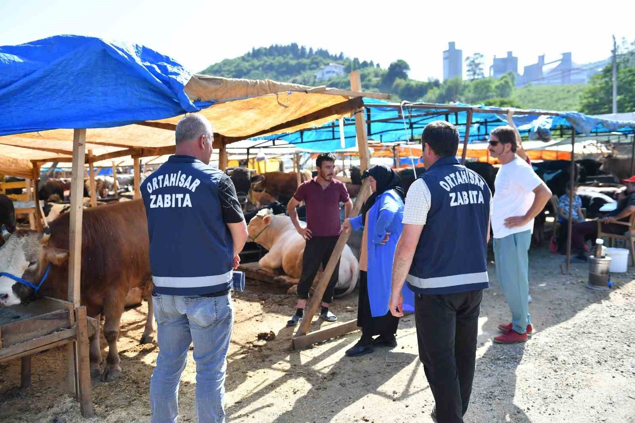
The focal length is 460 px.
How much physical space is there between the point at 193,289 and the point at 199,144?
836 millimetres

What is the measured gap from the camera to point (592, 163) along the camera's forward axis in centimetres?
1514

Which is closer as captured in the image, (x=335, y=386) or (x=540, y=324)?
(x=335, y=386)

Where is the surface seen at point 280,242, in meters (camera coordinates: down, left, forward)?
(0.51, 0.61, 7.58)

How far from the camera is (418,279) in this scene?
2752mm

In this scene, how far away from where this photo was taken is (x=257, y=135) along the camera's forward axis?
21.0 ft

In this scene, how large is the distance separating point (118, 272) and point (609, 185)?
12888mm

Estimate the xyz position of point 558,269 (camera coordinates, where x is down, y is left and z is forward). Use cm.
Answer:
(100, -413, 792)

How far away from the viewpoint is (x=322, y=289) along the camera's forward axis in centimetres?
482

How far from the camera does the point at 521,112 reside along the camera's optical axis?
6867 millimetres

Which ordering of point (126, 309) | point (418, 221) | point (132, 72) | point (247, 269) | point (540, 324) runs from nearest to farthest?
point (418, 221) → point (132, 72) → point (540, 324) → point (126, 309) → point (247, 269)

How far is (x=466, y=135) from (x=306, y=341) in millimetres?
3633

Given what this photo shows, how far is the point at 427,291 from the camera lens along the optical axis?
8.91 feet

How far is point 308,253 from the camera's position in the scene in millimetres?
5418

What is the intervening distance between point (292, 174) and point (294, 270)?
28.1 ft

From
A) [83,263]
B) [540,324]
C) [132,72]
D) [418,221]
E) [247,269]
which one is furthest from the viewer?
[247,269]

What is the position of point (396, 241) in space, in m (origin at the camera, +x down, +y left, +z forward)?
(0.28, -0.75, 4.39)

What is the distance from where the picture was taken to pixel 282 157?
2566 centimetres

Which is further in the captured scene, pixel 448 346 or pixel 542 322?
pixel 542 322

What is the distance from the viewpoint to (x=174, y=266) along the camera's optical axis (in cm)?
258

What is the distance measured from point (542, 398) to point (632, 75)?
1786 inches

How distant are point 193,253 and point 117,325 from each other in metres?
2.17
